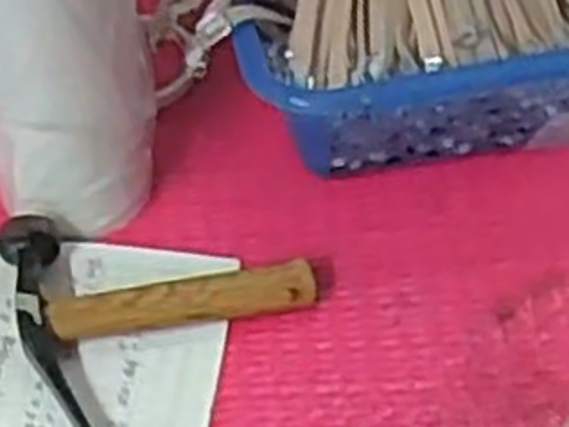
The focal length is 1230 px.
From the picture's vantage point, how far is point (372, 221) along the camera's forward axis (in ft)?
2.320

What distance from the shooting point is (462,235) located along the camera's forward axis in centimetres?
69.9

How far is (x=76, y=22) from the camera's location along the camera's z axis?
58.9 centimetres

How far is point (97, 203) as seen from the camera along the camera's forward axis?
685 mm

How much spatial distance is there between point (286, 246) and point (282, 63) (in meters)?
0.106

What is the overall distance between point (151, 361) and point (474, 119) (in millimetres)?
225

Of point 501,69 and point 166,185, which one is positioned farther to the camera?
point 166,185

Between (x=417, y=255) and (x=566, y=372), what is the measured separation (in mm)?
103

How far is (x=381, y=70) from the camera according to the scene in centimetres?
69.1

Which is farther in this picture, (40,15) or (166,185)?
(166,185)

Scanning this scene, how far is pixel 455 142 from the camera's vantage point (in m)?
0.718

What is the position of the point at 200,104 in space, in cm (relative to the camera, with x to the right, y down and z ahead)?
(-5.3, -6.8, 76.9)

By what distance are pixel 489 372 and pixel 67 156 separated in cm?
24.3

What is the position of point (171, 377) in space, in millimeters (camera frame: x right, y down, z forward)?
(-59, 85, 638)

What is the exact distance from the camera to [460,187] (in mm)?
726

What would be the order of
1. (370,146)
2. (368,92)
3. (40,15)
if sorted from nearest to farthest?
(40,15) < (368,92) < (370,146)

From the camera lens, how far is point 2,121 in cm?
64.0

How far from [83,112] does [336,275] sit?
164 millimetres

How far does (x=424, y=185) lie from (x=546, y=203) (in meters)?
0.067

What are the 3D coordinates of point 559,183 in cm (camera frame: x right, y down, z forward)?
(15.4, -1.7, 72.7)

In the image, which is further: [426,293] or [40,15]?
[426,293]

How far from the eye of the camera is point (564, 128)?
2.397 ft

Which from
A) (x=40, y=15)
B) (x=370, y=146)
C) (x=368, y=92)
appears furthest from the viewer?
(x=370, y=146)
